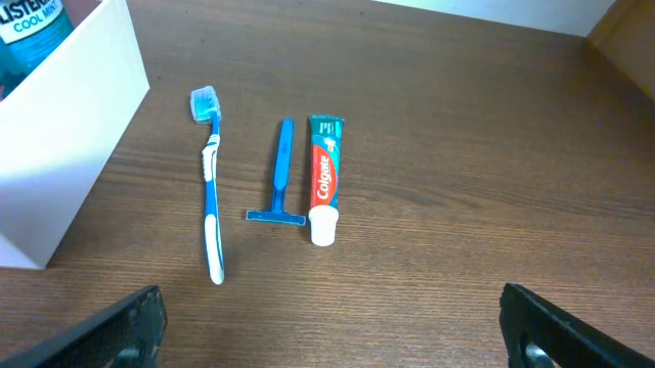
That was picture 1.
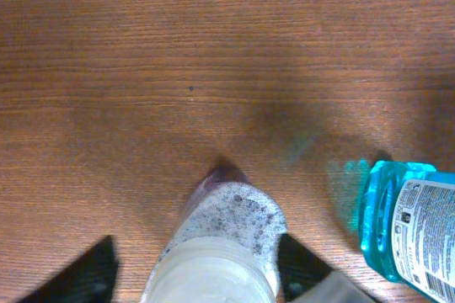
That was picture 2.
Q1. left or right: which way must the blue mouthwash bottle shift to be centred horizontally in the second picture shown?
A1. left

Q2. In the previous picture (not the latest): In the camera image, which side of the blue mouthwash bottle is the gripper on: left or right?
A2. right

